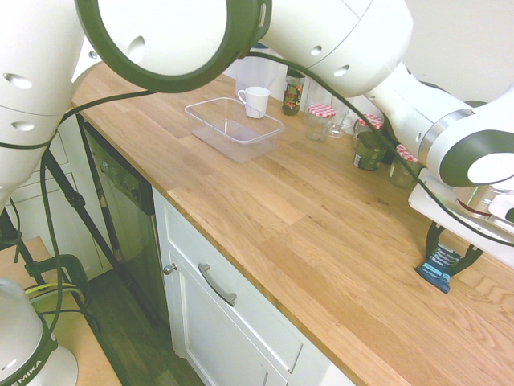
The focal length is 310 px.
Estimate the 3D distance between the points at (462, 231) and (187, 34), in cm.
53.5
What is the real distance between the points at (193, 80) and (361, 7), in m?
0.146
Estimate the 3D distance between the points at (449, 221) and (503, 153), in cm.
19.8
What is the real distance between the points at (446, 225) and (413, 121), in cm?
21.4
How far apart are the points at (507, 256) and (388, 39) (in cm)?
41.1
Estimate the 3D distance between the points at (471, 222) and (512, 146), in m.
0.179
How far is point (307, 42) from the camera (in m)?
0.257
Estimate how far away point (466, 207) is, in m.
0.488
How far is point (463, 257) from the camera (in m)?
0.539
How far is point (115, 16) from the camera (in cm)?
16.3
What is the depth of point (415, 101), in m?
0.445
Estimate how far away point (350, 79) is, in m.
0.284
